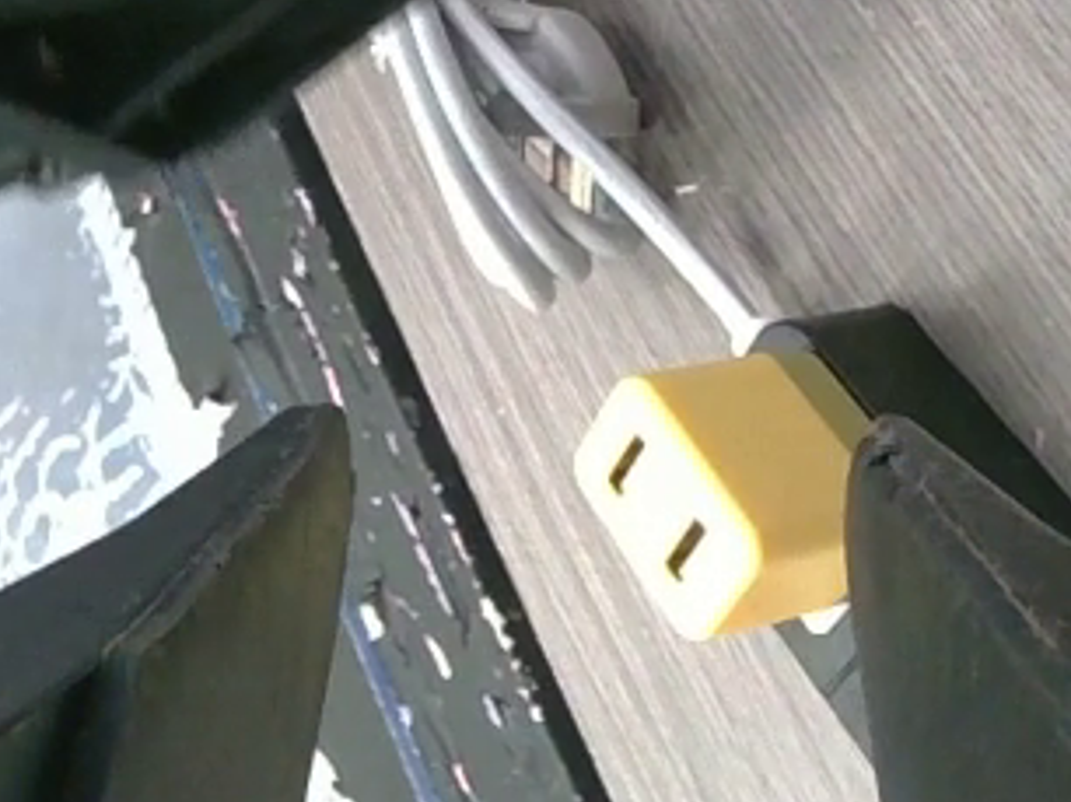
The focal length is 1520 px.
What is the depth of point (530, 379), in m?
0.39
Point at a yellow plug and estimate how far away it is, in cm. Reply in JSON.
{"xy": [715, 460], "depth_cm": 23.6}
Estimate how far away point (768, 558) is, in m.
0.23
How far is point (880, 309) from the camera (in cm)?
29.2
